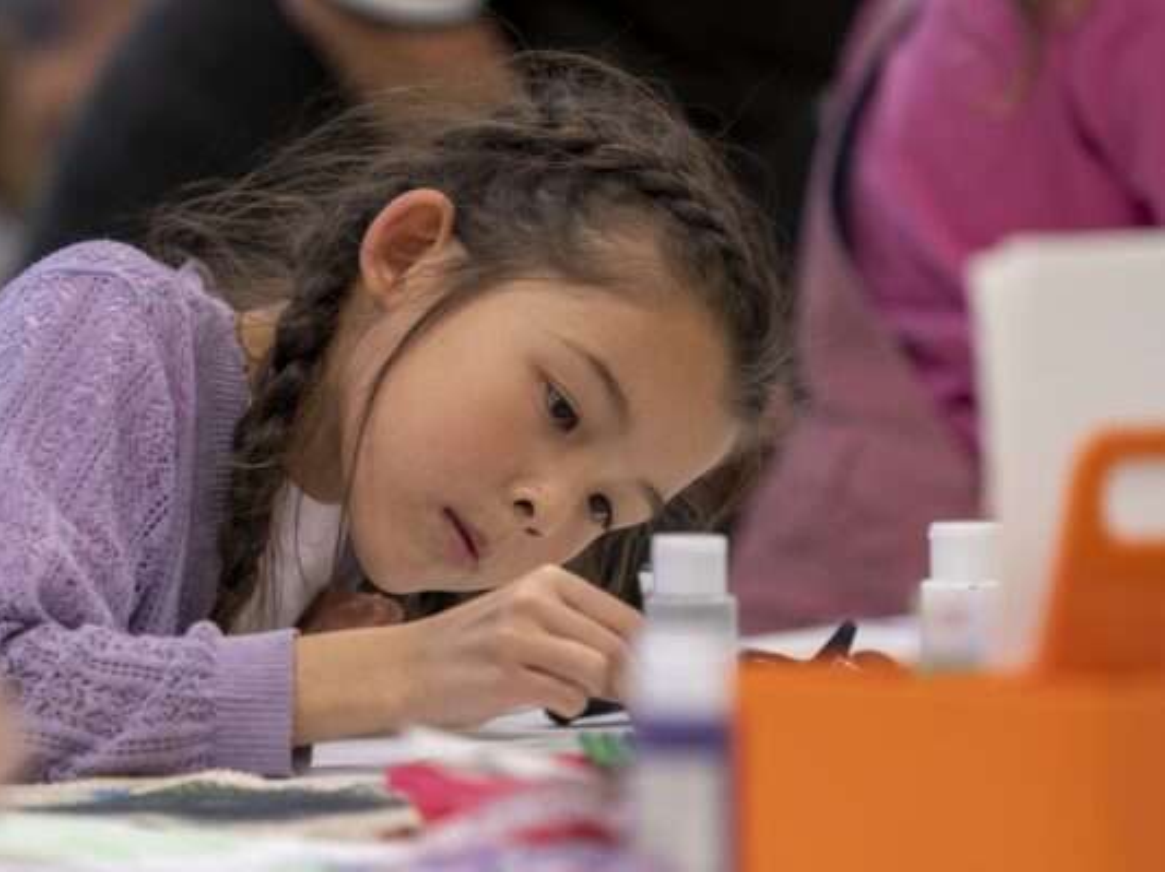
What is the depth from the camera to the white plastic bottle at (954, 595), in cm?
215.1
